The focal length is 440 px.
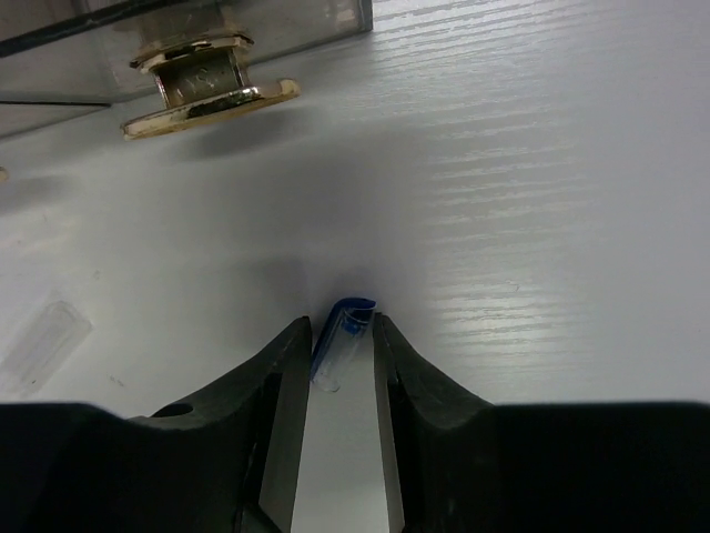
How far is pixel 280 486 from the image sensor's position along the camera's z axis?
0.090 m

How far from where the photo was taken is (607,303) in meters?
0.149

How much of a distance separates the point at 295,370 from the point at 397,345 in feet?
0.088

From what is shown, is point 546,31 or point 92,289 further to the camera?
point 92,289

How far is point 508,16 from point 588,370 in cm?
12.1

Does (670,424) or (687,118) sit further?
(687,118)

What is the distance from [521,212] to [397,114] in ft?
0.164

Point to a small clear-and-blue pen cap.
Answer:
(341, 331)

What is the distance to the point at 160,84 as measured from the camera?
93 millimetres

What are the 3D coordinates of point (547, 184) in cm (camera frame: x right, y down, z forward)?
(6.0, -2.7, 13.7)

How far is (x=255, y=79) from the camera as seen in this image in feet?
0.424

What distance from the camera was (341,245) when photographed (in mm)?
145

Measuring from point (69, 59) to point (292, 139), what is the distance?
66 mm

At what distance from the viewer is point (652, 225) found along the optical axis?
14.0 cm

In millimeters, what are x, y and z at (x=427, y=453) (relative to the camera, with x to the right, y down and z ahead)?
(7, 19, 46)

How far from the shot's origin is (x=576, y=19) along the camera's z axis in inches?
4.78

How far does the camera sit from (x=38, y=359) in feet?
0.538

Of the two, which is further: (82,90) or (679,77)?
(679,77)
